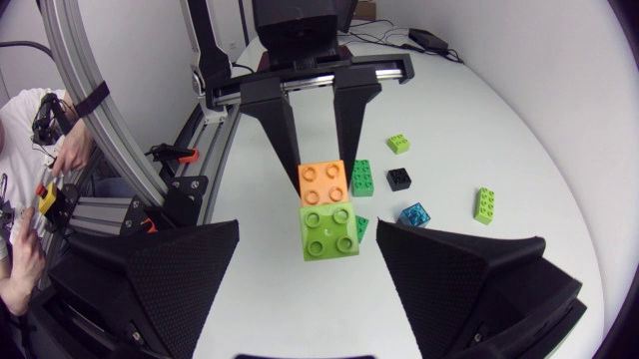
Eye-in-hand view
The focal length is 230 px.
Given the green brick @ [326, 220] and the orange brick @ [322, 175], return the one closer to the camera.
The green brick, I think.

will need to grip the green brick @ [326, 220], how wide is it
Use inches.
I'd estimate 1.2 inches.

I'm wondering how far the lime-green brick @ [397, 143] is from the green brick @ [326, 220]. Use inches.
My estimate is 12.8 inches.

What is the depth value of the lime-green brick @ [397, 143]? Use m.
About 0.402 metres.

